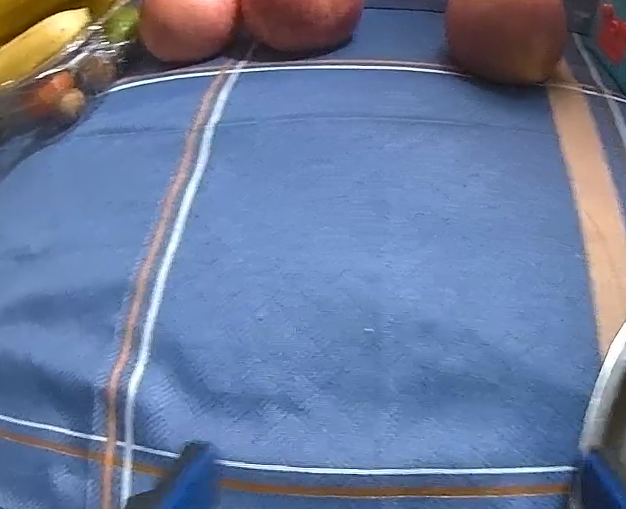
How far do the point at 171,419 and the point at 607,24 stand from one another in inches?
13.64

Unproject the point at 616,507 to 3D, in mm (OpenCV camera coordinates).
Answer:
(65, 54, 71)

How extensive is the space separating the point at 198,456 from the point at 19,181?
24.8 cm

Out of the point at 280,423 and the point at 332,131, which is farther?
the point at 332,131

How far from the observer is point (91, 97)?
0.279m

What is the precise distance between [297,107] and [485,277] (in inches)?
5.54

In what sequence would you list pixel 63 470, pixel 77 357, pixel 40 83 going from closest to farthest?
1. pixel 63 470
2. pixel 77 357
3. pixel 40 83

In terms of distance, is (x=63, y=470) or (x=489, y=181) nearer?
(x=63, y=470)

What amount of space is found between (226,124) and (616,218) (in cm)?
21.3

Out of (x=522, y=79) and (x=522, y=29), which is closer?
(x=522, y=29)

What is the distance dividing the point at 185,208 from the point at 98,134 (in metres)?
0.104

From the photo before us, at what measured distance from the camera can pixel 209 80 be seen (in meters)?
0.272

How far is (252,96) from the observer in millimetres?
256

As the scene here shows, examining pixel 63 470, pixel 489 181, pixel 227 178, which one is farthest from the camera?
pixel 227 178

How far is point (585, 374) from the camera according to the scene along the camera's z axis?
15.1 cm

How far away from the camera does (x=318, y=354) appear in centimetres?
17.1

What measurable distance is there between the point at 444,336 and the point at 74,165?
0.770 feet

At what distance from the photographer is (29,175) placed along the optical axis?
0.839ft

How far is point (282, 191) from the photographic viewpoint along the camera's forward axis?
21.5 cm

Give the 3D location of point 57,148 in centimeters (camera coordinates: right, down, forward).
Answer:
(-17.2, -7.5, 26.4)

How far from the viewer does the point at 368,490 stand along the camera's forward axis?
142 millimetres

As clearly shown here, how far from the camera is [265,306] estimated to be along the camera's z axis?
185 mm

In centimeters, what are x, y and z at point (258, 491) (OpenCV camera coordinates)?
(-2.2, 8.4, 14.6)
